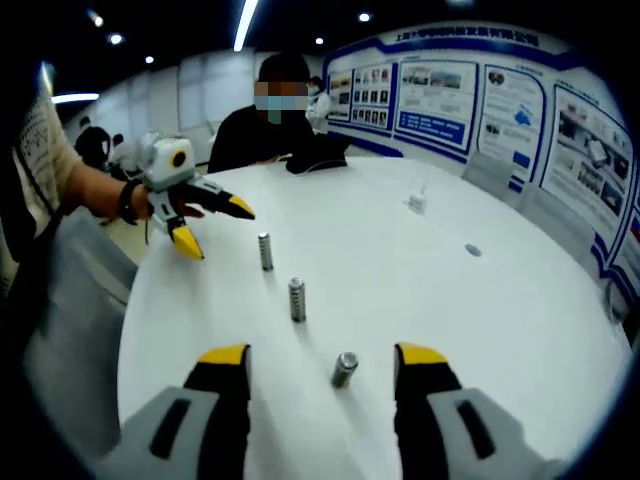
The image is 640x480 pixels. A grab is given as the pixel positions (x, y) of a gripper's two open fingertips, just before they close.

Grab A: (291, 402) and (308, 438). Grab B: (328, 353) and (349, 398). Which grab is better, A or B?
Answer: B

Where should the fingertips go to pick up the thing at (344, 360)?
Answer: [[321, 366], [364, 380]]

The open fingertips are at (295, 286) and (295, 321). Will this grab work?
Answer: Yes

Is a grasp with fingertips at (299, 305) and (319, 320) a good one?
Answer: No

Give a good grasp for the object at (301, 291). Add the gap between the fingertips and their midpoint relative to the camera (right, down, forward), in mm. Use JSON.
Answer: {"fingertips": [[283, 305], [310, 300]], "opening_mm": 29, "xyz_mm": [-27, 56, 207]}

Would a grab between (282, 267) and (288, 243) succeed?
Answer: No

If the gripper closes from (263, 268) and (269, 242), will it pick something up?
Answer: Yes

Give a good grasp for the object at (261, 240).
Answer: [[254, 253], [278, 254]]

